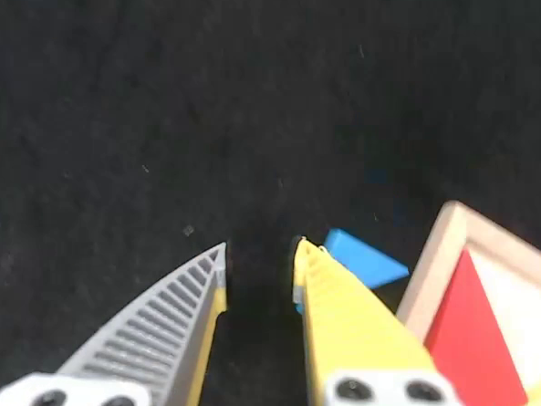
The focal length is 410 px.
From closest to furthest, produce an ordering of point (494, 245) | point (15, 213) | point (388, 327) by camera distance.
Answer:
1. point (388, 327)
2. point (15, 213)
3. point (494, 245)

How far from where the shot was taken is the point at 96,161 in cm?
14.7

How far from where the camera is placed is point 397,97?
0.174 m

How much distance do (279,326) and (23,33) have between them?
0.142m

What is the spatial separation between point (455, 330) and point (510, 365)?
29 mm

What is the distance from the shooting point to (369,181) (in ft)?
0.559

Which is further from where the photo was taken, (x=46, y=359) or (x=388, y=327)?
(x=46, y=359)

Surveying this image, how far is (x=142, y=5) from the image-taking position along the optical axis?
0.153m

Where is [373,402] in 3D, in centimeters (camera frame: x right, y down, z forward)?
(1.8, 3.4, 7.3)

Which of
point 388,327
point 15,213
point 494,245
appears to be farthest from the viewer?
point 494,245

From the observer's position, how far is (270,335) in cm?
15.9

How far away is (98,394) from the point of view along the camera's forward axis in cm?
6.9

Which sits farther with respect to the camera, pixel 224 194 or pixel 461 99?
pixel 461 99

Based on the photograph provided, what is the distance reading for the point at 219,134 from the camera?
0.157 m

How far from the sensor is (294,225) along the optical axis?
16.2 centimetres

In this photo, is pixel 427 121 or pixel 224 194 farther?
pixel 427 121

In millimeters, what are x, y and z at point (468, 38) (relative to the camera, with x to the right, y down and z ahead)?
(86, -71, 183)

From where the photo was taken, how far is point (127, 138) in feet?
0.491

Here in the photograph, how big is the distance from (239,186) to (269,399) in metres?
0.080

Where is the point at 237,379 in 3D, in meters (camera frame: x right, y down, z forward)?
(-0.012, 0.065, 0.155)

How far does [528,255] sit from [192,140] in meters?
0.148

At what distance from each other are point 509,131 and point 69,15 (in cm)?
18.5

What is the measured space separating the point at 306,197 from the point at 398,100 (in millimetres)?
57
